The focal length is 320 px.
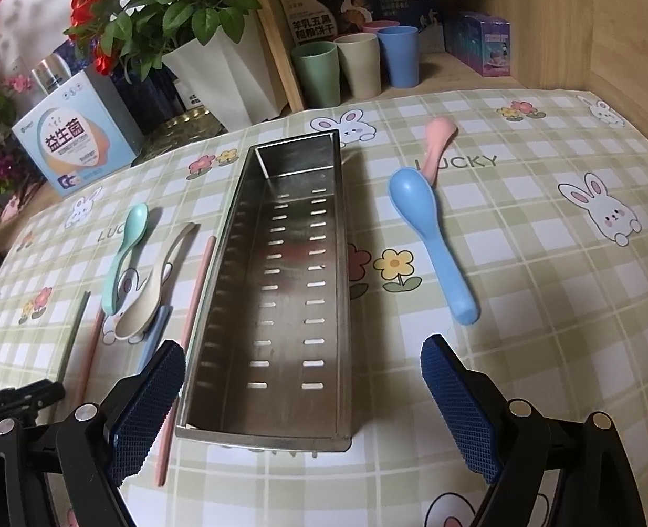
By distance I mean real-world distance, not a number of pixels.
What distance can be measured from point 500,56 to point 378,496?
0.67m

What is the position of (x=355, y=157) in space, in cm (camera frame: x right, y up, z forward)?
(3.6, 11.6, 34.5)

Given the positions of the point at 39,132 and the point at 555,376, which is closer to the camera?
the point at 555,376

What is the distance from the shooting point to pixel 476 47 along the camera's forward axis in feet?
1.52

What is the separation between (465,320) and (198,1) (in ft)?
1.48

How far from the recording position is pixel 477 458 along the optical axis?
0.07 m

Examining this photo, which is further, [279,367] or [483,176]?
[483,176]

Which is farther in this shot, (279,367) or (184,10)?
(184,10)

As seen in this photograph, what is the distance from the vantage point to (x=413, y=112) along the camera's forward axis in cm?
38.8

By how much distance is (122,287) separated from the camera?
29.5cm

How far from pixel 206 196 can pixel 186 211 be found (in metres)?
0.03

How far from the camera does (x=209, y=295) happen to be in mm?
208

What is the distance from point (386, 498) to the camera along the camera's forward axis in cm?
14.4

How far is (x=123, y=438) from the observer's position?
62mm

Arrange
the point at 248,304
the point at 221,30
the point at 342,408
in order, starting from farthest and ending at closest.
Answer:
1. the point at 221,30
2. the point at 248,304
3. the point at 342,408

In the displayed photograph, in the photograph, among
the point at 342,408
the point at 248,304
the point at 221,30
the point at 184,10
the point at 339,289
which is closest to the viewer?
the point at 342,408

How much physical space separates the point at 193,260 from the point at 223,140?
24.1 centimetres

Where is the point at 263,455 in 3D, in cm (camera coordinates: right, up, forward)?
(-3.5, -11.9, 17.3)

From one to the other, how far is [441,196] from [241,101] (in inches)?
13.42

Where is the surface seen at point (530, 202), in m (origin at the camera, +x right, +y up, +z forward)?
(0.192, 0.054, 0.253)

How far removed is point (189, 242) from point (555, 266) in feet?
1.11

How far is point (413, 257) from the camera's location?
0.24 metres

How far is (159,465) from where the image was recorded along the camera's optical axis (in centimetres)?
17.4
